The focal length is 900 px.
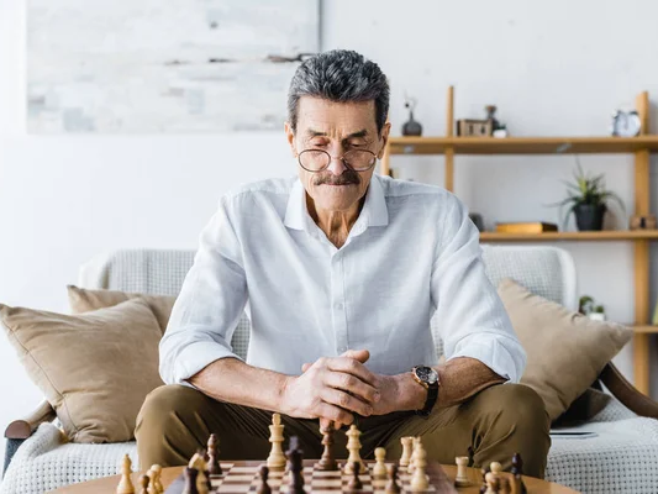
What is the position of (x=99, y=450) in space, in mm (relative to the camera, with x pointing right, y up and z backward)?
(-567, -502, -2237)

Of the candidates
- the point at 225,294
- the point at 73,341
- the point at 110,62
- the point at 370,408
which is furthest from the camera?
the point at 110,62

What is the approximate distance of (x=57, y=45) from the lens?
386 cm

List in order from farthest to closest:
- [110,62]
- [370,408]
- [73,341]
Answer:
[110,62]
[73,341]
[370,408]

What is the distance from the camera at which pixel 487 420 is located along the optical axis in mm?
1598

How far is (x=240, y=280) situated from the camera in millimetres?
1986

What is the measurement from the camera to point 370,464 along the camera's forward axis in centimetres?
145

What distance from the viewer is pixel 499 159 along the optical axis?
13.1 ft

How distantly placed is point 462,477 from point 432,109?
2.75 metres

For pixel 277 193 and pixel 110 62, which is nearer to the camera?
pixel 277 193

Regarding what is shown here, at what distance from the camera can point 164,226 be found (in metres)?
3.89

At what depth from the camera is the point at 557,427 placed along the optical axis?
2.53m

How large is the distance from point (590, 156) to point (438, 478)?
9.54 ft

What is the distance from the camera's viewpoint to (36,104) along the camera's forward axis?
3.87 metres

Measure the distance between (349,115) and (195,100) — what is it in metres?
2.13

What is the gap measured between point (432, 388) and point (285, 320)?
43cm

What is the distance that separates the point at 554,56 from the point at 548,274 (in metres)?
1.45

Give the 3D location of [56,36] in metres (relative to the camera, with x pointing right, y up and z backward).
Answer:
(-1.16, 0.90, -3.86)

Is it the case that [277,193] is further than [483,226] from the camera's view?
No

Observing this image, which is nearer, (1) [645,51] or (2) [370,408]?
(2) [370,408]

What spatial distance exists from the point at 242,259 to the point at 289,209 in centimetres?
16

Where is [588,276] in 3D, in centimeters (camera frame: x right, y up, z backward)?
(114, -13, -396)

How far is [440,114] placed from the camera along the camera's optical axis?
3.93m
